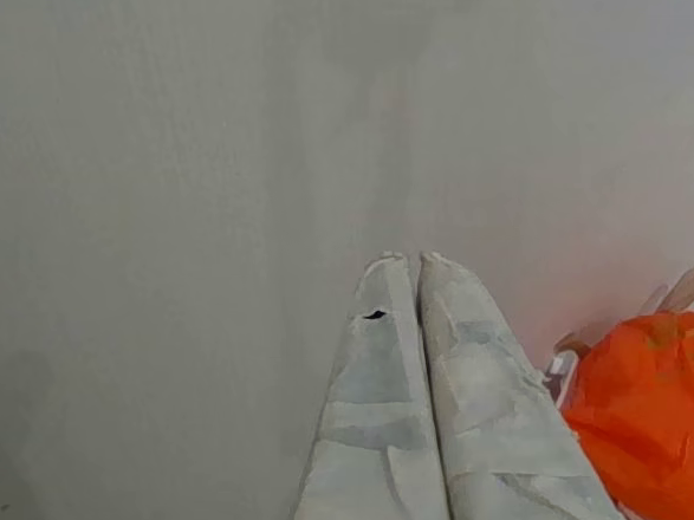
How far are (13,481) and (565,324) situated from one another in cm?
45.9

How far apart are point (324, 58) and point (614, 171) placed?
0.974 ft

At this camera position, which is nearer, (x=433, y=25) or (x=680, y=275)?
(x=433, y=25)

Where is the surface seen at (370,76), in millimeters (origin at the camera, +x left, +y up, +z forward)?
(-11, 86, 370)

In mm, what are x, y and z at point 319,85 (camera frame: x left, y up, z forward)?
(12, 78, 354)

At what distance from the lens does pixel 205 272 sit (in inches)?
14.69

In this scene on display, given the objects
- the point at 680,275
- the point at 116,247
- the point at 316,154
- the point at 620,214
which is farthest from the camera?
the point at 680,275

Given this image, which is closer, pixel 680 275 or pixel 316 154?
pixel 316 154

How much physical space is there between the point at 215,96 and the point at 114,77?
0.148ft

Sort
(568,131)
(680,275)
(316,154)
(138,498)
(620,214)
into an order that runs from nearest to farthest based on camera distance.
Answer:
(316,154)
(138,498)
(568,131)
(620,214)
(680,275)

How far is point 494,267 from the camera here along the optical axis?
53.8 cm

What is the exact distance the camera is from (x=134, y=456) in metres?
0.42

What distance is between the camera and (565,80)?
46.5 centimetres

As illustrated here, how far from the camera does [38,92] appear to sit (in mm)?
278

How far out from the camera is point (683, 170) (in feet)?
2.08

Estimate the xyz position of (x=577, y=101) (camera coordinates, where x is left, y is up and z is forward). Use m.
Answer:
(-0.142, 0.097, 0.483)

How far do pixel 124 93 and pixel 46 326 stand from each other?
109 millimetres

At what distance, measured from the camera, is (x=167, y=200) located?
1.105 ft

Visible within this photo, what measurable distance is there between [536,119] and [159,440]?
288 millimetres

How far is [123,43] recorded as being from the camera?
0.942ft

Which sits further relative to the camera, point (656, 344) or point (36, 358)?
point (656, 344)

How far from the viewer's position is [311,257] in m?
0.41

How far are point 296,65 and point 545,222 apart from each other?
267 millimetres
